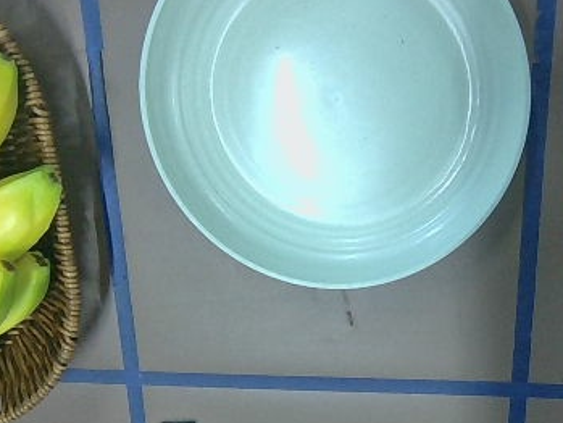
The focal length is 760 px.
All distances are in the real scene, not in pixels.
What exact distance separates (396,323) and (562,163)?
13.2cm

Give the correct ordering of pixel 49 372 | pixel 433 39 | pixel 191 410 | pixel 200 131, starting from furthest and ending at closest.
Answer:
pixel 191 410
pixel 49 372
pixel 200 131
pixel 433 39

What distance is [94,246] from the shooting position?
462 millimetres

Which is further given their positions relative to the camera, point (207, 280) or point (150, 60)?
point (207, 280)

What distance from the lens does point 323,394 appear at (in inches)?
18.19

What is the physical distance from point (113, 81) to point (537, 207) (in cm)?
24.3

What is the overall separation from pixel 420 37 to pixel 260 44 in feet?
0.272

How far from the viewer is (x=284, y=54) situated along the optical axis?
1.315 ft

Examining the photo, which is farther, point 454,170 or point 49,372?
point 49,372

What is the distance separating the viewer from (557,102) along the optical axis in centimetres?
38.6

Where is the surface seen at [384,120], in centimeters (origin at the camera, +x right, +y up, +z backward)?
(5.5, 4.9, -40.0)

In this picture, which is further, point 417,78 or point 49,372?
point 49,372

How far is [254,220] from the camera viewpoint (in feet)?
1.384

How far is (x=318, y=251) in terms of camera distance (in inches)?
16.50

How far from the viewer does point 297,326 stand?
0.452m

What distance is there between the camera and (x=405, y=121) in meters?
0.398

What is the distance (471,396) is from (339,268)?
0.392 ft

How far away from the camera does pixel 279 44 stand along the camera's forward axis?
0.400 meters

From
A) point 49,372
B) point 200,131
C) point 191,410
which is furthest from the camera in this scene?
point 191,410

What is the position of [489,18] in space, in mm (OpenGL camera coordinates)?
(101, 94, -365)

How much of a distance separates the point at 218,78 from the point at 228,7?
3.7 centimetres

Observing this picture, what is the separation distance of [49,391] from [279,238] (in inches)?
7.64

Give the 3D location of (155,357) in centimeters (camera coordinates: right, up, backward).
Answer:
(-7.7, -9.1, -47.6)
